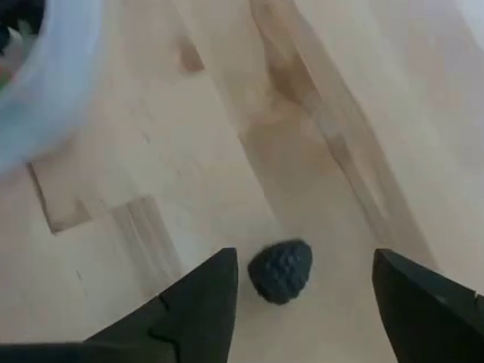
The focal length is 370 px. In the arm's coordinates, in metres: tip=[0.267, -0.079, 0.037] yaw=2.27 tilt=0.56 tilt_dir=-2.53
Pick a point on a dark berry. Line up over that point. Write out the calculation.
Dark berry: at (281, 271)
Spot straight below the gripper: (301, 268)
Gap right in the image ~ -0.008 m
Gap up in the image ~ -0.001 m
Image right, in the arm's axes = (cos(yaw), sin(yaw)) = (cos(2.27), sin(2.27)) = (-0.644, 0.765)
Image up, in the arm's axes = (-sin(yaw), cos(yaw)) = (-0.765, -0.644)
Move = gap right * image right + gap up * image up = -0.008 * (-0.644, 0.765) + (-0.001) * (-0.765, -0.644) = (0.006, -0.005) m
New position = tip + move = (0.267, -0.079) + (0.006, -0.005) = (0.273, -0.084) m
Distance to move = sqrt(0.006**2 + (-0.005)**2) = 0.008 m
Lined up before moving (within 0.02 m)? 0.008 < 0.02, so yes
